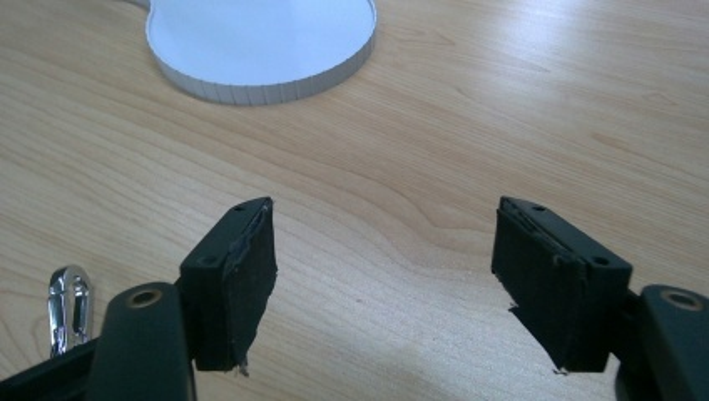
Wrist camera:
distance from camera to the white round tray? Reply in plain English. The white round tray has a depth from the camera of 249 millimeters.
